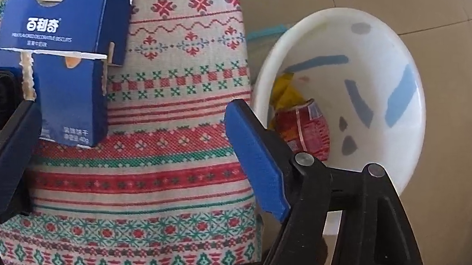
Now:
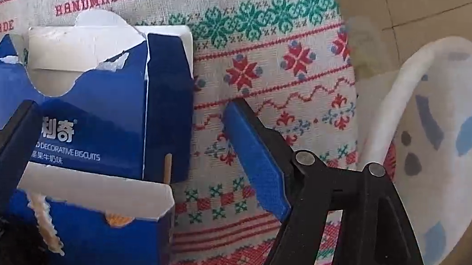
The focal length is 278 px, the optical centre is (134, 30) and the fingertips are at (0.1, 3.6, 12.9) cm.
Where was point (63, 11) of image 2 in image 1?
out of view
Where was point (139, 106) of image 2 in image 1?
[99, 11]
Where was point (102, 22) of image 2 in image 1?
out of view
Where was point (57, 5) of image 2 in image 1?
out of view
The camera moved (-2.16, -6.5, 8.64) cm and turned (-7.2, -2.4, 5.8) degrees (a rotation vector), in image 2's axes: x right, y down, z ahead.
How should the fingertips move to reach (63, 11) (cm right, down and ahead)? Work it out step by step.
In image 1: out of view, so can't triangulate
Depth ~ 14.3 cm
Right of the camera = (x - centre x) * depth / focal length = (63 - 134) * 14.3 / 278 = -3.7 cm
Down from the camera = (y - centre y) * depth / focal length = (11 - 30) * 14.3 / 278 = -1.0 cm
From the fingertips = (right, down, depth) - fingertips = (-3.7, -1.0, 14.3) - (0.1, 3.6, 12.9) = (-3.8, -4.6, 1.4) cm
Between the fingers? no
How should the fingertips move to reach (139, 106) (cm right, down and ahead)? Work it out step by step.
In image 1: (99, 11)
Lens distortion: small
Without the rotation = (99, 11) rotated by (7.2, 2.4, -5.8) degrees = (107, -21)
Disparity in y = -21 - 106 = -127 px
Pixels from centre = -21 - 30 = -51 px
Depth = (focal length * move down - pixels from centre * move ahead) / disparity = (278 * (-6.5) - (-51) * 8.64) / (-127) = (-1807 - (-440.64)) / (-127) = -1366.36 / (-127) = 10.8 cm
Right of the camera = (x - centre x) * depth / focal length = (139 - 134) * 10.8 / 278 = 0.2 cm
Down from the camera = (y - centre y) * depth / focal length = (106 - 30) * 10.8 / 278 = 3.0 cm
From the fingertips = (right, down, depth) - fingertips = (0.2, 3.0, 10.8) - (0.1, 3.6, 12.9) = (0.1, -0.6, -2.1) cm
Between the fingers? maybe
